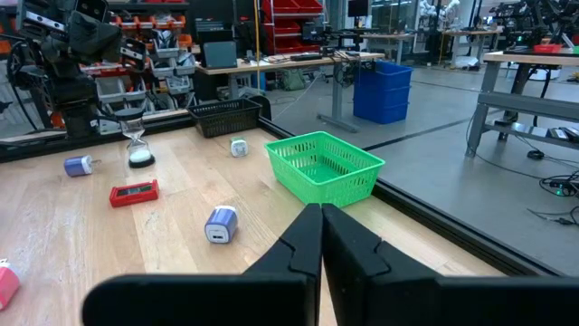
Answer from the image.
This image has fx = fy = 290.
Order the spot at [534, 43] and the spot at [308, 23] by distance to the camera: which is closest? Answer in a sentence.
In this photo, of the spot at [534, 43] and the spot at [308, 23], the one closer to the camera is the spot at [534, 43].
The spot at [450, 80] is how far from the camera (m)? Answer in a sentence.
In camera coordinates, the spot at [450, 80] has a depth of 5.19 m.
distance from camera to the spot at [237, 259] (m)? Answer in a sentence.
Seen from the camera, the spot at [237, 259] lies at a depth of 0.31 m.
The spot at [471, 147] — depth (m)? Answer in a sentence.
From where the picture was taken, the spot at [471, 147] is about 2.45 m away.
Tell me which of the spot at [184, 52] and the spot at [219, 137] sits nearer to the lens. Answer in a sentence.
Of the spot at [184, 52] and the spot at [219, 137], the camera is closer to the spot at [219, 137].
